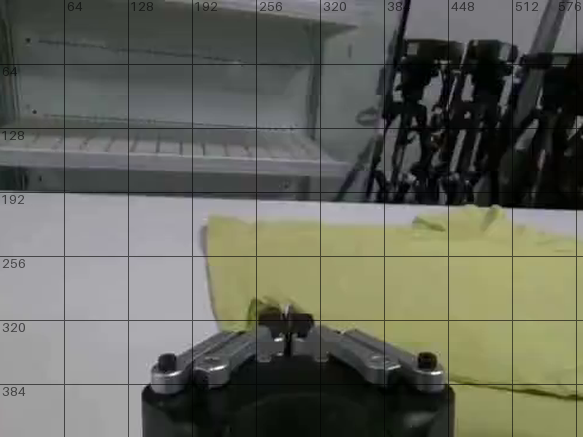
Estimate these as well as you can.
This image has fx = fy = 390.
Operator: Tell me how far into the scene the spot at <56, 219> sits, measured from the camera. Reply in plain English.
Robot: The scene depth at the spot at <56, 219> is 0.403 metres.
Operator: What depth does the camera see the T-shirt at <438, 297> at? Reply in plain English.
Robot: Along the camera's viewing axis, the T-shirt at <438, 297> is 0.356 metres out.
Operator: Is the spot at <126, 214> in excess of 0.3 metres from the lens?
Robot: Yes
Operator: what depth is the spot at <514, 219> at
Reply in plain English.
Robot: The spot at <514, 219> sits 0.597 metres from the camera.
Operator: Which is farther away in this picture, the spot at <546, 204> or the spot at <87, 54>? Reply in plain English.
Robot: In this photo, of the spot at <546, 204> and the spot at <87, 54>, the more distant one is the spot at <546, 204>.
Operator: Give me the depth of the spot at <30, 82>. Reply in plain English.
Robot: The camera is separated from the spot at <30, 82> by 1.066 metres.
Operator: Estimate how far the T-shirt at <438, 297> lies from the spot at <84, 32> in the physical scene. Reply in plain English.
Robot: A straight line from the spot at <84, 32> to the T-shirt at <438, 297> would be 1.167 metres long.
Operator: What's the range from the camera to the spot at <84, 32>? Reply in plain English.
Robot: Looking through the camera, the spot at <84, 32> is about 1.063 metres away.
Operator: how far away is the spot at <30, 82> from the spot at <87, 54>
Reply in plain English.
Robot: The actual distance between the spot at <87, 54> and the spot at <30, 82> is close to 0.182 metres.
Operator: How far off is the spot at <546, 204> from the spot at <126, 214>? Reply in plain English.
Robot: Measured in 3D, the distance from the spot at <126, 214> to the spot at <546, 204> is 1.384 metres.
